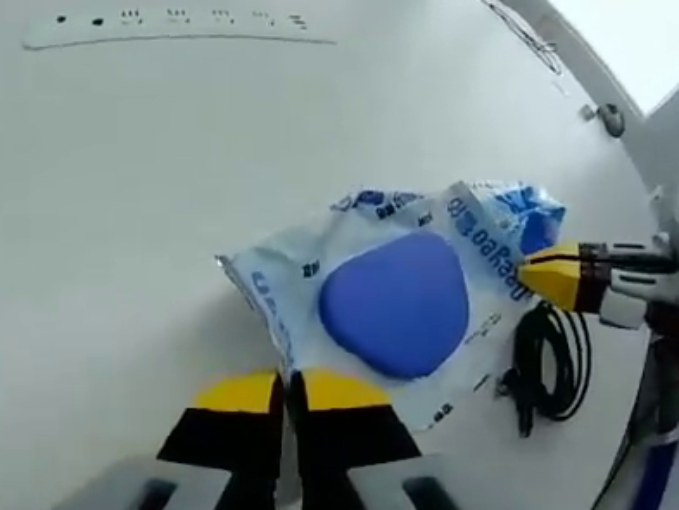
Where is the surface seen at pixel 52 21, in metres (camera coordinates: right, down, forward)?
(-0.218, -0.176, 0.170)

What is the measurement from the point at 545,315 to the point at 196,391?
271 millimetres

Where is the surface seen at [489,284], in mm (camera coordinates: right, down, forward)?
(101, 22, 230)

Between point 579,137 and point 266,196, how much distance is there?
0.810 m

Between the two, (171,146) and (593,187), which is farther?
(593,187)

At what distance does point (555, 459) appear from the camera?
0.237 metres

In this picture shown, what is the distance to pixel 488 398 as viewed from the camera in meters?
0.224

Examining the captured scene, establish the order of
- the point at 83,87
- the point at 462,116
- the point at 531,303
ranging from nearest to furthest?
the point at 83,87
the point at 531,303
the point at 462,116

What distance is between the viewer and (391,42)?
38.2 cm

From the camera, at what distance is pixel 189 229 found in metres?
0.173

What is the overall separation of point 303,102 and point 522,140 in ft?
1.140

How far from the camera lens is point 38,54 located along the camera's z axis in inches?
6.18

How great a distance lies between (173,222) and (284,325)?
0.083 metres

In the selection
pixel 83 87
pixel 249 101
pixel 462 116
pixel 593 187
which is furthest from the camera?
pixel 593 187

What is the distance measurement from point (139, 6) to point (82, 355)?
0.915 feet

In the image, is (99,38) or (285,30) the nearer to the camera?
(99,38)

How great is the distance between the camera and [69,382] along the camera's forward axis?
116 mm

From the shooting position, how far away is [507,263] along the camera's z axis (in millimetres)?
234

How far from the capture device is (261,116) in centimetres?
22.9

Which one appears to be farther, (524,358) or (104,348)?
(524,358)

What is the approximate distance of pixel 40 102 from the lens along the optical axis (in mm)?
149

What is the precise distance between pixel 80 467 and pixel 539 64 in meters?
1.223

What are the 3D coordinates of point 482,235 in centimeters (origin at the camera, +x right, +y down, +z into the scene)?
(10.0, -1.1, 23.8)
